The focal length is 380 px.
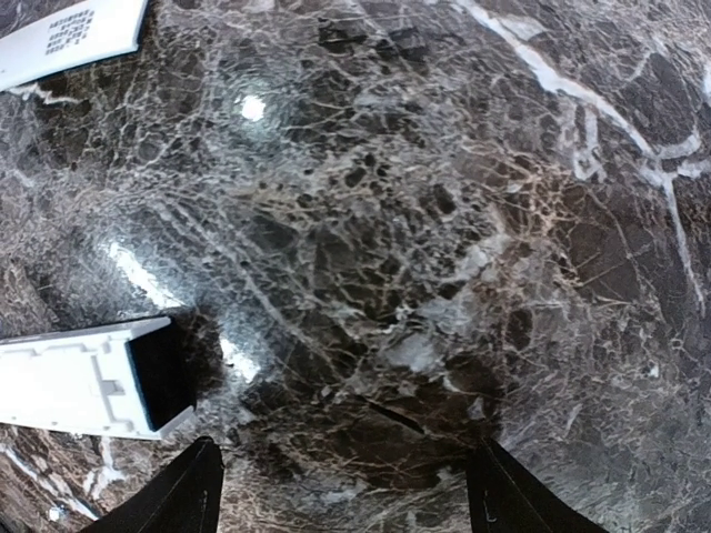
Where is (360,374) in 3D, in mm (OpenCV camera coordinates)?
(4, 28, 97)

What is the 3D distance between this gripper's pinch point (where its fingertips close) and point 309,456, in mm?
13

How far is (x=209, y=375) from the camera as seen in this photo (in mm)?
103

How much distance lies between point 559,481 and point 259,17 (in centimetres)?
16.7

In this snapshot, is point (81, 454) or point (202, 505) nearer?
point (202, 505)

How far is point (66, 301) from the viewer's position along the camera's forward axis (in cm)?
10.8

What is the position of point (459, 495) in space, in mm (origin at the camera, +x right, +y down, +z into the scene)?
(34, 69, 97)

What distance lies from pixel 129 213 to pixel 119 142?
0.024 metres

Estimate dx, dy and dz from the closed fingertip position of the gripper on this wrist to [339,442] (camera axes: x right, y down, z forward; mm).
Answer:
(-2, -3, 6)

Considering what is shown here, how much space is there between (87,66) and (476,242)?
0.141 metres

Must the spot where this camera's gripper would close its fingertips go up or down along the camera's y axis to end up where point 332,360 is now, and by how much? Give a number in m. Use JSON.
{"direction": "up", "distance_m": 0.028}

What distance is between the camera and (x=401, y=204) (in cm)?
9.3

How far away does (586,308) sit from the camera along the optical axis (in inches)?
3.51

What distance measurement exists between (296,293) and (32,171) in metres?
0.113

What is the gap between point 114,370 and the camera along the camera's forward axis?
8.1 cm

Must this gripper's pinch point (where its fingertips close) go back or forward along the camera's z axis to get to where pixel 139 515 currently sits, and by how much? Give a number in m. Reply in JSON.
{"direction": "back", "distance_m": 0.039}

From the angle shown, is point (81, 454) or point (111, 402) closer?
point (111, 402)

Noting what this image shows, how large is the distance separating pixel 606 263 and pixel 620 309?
0.014 meters

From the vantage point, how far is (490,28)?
86mm

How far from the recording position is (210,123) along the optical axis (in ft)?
0.318

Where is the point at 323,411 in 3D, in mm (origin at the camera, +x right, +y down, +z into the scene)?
(-6, 39, 99)

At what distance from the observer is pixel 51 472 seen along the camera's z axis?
0.118 meters

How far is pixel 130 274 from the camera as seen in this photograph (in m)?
0.103

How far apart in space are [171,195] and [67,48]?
3.02 inches
